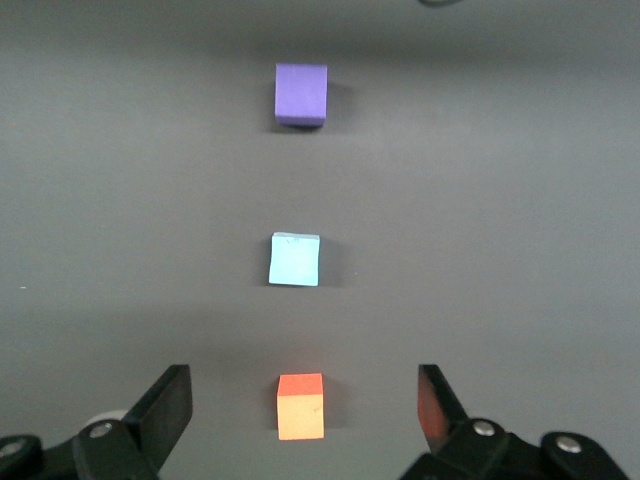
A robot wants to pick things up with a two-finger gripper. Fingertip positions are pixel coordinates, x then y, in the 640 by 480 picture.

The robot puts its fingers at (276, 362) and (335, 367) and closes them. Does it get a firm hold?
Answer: No

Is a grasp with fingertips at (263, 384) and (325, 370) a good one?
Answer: No

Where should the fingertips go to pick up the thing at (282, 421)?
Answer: [[272, 405], [329, 402]]

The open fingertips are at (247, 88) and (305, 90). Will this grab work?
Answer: No

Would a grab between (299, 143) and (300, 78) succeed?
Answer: No

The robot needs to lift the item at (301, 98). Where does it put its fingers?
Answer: [[270, 96], [333, 100]]

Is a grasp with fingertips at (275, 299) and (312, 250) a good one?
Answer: No

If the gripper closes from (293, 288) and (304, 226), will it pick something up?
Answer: Yes

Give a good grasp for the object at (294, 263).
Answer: [[265, 255], [324, 260]]

